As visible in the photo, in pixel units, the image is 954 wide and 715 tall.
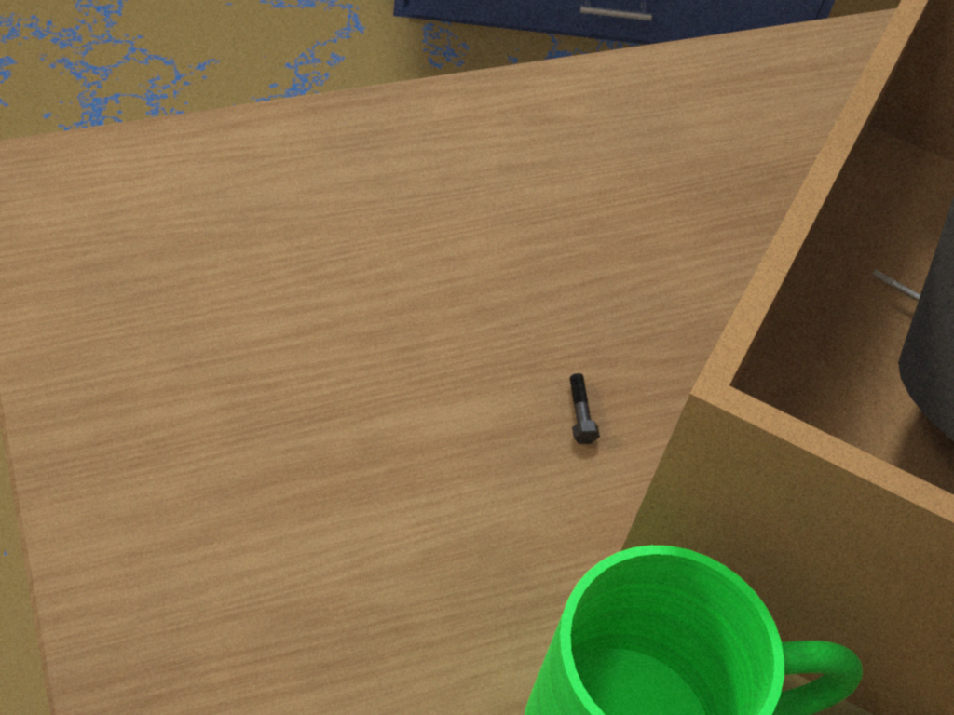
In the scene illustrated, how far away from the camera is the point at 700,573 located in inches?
16.31

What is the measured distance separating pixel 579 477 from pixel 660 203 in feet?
0.513

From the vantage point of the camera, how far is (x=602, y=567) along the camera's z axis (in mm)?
404

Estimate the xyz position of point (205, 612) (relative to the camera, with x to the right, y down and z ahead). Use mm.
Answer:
(-95, 89, 462)

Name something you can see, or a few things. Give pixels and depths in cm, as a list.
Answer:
- bolt (584, 422): 51.7 cm

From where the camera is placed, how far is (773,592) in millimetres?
444

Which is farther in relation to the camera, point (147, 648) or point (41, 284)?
point (41, 284)

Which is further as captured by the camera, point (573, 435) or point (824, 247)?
point (824, 247)

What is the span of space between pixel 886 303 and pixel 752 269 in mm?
60

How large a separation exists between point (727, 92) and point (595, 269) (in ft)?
0.467

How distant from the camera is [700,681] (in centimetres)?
45.3

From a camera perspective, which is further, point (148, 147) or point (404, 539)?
point (148, 147)

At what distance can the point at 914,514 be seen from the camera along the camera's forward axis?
382 millimetres

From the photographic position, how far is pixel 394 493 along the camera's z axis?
19.64 inches

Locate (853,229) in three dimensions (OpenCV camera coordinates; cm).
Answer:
(17.3, -5.9, 60.5)

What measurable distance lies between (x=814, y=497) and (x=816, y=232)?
23.2cm

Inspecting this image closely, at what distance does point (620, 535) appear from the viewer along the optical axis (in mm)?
500

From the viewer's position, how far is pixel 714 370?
1.307ft
